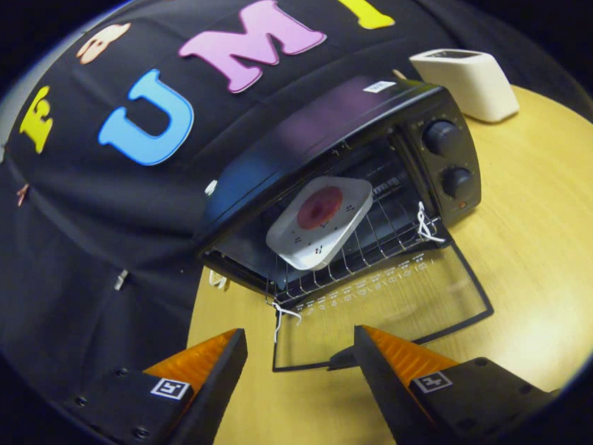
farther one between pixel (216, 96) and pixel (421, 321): pixel (216, 96)
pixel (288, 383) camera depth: 10 inches
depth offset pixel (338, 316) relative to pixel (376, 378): 8 inches
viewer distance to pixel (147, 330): 23 inches
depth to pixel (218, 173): 28 inches
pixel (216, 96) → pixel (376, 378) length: 30 inches
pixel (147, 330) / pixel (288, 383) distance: 25 inches
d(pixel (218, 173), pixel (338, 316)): 24 inches
